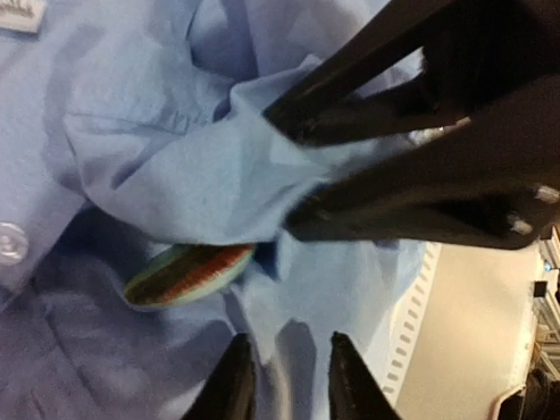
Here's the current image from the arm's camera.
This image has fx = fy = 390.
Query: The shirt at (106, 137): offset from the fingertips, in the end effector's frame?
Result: left 5.2 centimetres, up 4.8 centimetres and forward 3.0 centimetres
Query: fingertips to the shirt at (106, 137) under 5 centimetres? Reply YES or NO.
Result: NO
